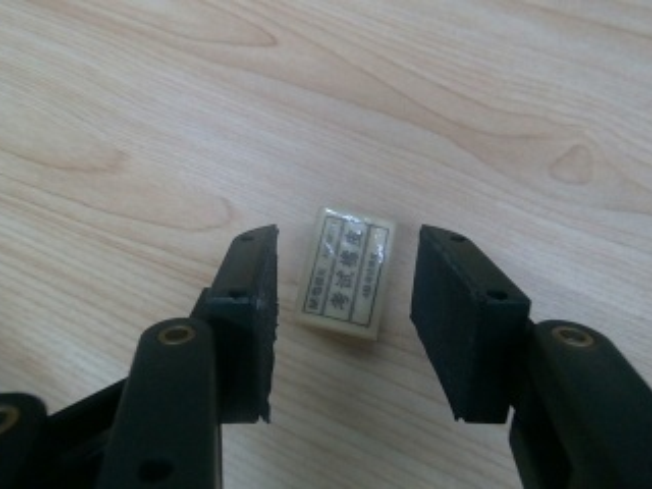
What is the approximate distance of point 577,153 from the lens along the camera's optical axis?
0.141 metres

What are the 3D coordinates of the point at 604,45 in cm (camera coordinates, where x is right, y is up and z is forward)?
(9.3, 6.7, 15.3)

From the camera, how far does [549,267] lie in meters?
0.131

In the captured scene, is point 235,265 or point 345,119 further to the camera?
point 345,119

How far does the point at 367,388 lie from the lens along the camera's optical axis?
121 millimetres

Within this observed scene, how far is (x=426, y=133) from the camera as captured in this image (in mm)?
143

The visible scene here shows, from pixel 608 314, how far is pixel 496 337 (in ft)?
0.237

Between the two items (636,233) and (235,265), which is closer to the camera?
(235,265)

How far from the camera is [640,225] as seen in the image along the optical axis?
0.442 ft

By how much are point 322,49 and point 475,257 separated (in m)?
0.100

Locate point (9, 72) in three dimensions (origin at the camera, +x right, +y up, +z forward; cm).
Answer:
(-11.2, 6.1, 15.0)

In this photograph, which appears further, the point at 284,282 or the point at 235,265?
the point at 284,282

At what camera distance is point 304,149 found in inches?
5.57

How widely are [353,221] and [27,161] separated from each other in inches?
4.30

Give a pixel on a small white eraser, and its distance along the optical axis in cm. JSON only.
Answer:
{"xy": [347, 269], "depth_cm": 11.8}

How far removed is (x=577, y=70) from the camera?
0.492 ft

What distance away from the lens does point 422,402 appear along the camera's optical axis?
0.120 meters

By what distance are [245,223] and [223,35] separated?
7.1 centimetres
